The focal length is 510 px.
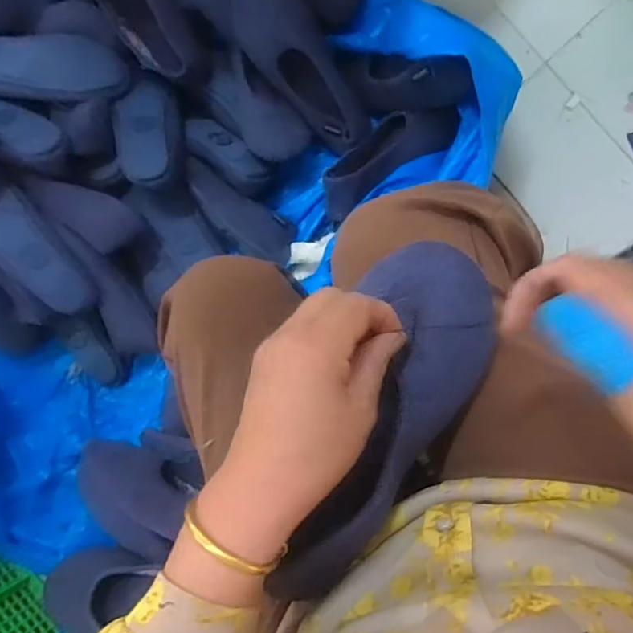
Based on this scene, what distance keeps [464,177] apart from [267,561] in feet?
1.808

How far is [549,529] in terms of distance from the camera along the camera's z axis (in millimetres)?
267

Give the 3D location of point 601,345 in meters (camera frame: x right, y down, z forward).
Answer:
(0.110, 0.011, 0.179)

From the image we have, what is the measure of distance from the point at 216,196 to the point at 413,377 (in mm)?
615

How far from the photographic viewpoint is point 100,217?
0.832m

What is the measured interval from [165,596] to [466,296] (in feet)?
0.735

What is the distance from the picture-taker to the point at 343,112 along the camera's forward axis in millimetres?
776

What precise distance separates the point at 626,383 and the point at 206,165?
0.778 metres

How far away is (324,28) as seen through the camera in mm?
778

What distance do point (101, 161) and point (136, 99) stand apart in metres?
0.108

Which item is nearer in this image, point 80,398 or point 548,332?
point 548,332

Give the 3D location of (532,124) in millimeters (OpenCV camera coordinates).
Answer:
(350, -303, 794)

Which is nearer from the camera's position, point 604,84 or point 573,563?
point 573,563

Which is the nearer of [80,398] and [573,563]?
[573,563]

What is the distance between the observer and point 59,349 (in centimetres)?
93.9

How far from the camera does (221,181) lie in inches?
33.77

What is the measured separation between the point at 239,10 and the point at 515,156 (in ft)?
1.469

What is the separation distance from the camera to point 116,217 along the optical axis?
835 mm

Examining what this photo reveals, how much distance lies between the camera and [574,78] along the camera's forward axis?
2.530 ft

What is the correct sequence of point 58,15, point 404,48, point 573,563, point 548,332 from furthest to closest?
point 58,15 → point 404,48 → point 573,563 → point 548,332

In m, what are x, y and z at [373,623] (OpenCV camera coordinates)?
(0.035, 0.177, 0.278)

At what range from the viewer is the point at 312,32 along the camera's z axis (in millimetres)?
768

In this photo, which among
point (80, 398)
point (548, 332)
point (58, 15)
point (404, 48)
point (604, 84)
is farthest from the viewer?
point (80, 398)
